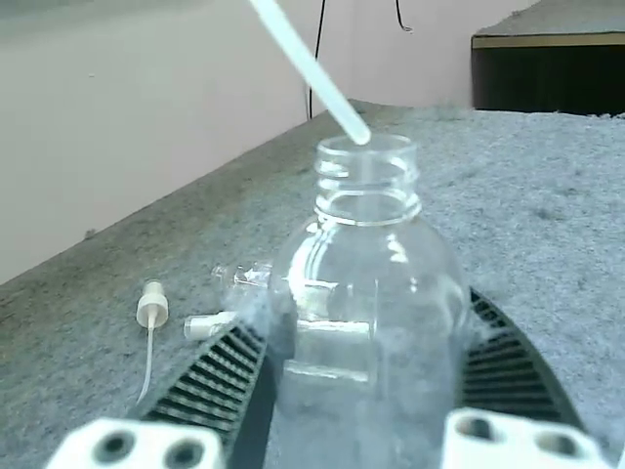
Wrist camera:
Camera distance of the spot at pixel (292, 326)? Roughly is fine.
The depth is 11 centimetres.
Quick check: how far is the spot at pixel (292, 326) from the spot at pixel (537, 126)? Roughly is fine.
54 centimetres or so.
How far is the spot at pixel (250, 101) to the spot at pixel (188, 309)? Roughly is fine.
That's roughly 36 centimetres.
